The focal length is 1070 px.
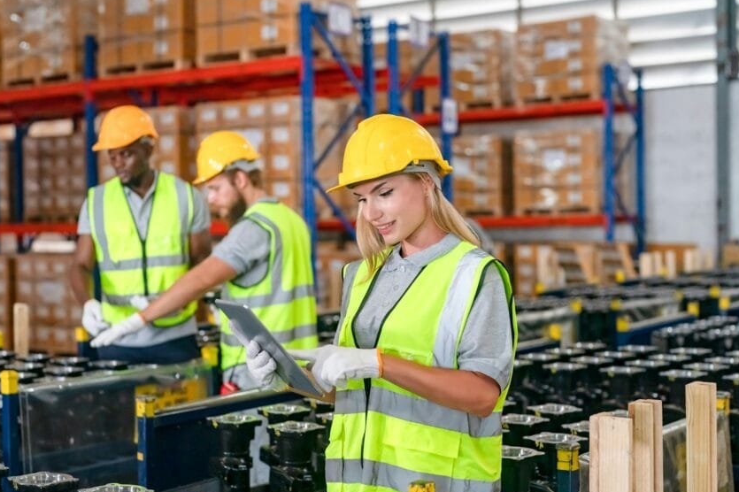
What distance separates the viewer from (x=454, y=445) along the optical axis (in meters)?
2.30

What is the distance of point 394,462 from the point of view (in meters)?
2.35

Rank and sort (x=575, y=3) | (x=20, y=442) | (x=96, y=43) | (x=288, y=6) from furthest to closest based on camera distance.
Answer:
(x=575, y=3)
(x=96, y=43)
(x=288, y=6)
(x=20, y=442)

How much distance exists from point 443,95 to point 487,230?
169 inches

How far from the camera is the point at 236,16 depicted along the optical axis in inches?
359

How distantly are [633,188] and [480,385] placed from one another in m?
12.7

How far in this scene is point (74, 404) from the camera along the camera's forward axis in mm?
3752

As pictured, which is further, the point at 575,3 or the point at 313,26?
the point at 575,3

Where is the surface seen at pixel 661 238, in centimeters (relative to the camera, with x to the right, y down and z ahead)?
(390, -10, 1438)

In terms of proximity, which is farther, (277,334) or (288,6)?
(288,6)

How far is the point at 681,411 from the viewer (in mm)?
4065

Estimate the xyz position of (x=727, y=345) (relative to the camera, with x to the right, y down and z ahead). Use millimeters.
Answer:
(1778, 494, 5351)

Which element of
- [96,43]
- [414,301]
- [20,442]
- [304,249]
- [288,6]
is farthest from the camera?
[96,43]

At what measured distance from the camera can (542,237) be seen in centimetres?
1506

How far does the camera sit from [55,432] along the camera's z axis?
145 inches

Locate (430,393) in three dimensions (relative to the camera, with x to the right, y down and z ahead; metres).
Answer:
(0.13, 0.30, 2.19)

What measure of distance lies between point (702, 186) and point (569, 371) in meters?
10.5

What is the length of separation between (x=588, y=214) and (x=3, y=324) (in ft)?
22.8

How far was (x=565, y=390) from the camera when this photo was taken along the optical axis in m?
4.28

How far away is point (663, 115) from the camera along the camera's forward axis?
14.3 metres

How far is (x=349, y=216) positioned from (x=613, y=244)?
3.83 meters

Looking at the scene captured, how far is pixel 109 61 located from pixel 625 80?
255 inches
